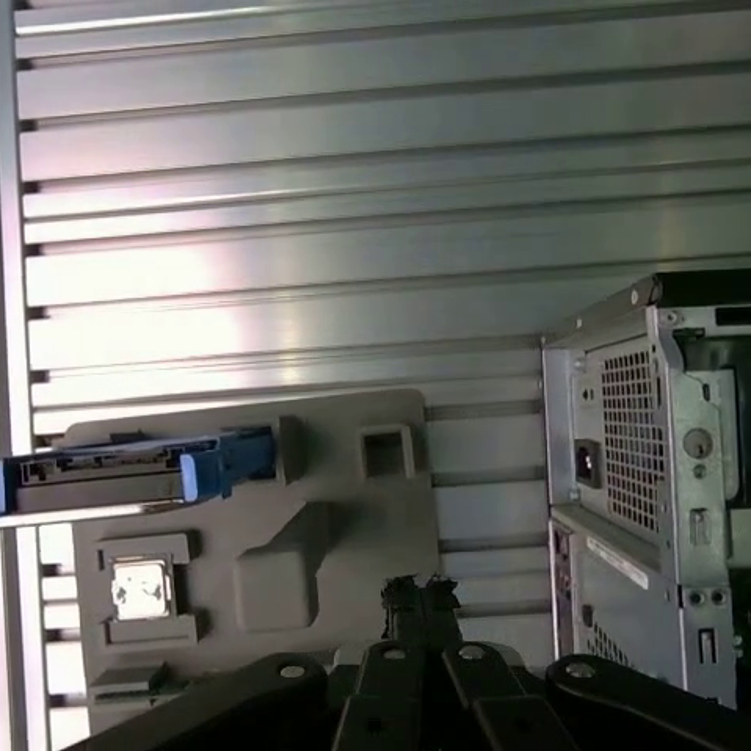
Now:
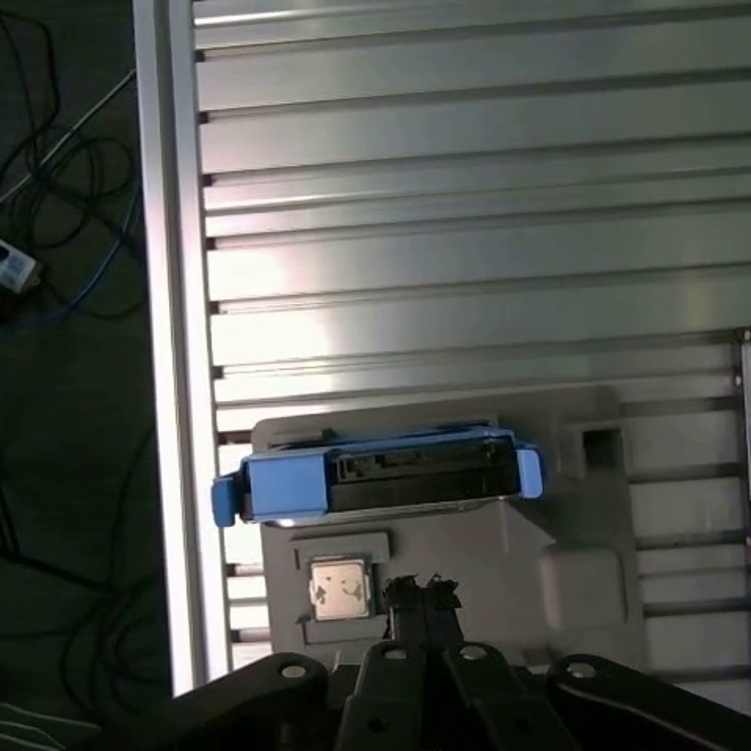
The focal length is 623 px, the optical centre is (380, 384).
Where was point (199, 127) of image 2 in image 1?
[20, 135]
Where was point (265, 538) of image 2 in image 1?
[76, 539]
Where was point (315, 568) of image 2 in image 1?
[118, 568]
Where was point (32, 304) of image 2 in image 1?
out of view
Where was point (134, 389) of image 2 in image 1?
hidden
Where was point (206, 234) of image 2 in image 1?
[25, 241]
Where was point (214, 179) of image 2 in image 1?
[39, 186]
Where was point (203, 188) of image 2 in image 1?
[23, 196]
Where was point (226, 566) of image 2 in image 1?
[42, 567]
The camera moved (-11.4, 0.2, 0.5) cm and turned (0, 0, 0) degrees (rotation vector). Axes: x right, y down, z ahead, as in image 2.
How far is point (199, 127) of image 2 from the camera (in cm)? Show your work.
Match in image 1: (20, 135)
Lens distortion: small
Without the rotation = (20, 135) rotated by (0, 0, 0) degrees = (20, 135)
Parallax in x = 20 - 199 = -179 px
Pixels from centre = 20 - 380 = -360 px
Depth = (focal length * move right - pixels from centre * move ahead) / parallax = (623 * (-11.4) - (-360) * 0.5) / (-179) = (-7102.2 - (-180)) / (-179) = -6922.2 / (-179) = 38.7 cm
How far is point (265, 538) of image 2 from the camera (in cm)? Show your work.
Match in image 1: (76, 539)
Lens distortion: small
Without the rotation = (76, 539) rotated by (0, 0, 0) degrees = (76, 539)
Parallax in x = 76 - 265 = -189 px
Pixels from centre = 76 - 380 = -304 px
Depth = (focal length * move right - pixels from centre * move ahead) / parallax = (623 * (-11.4) - (-304) * 0.5) / (-189) = (-7102.2 - (-152)) / (-189) = -6950.2 / (-189) = 36.8 cm
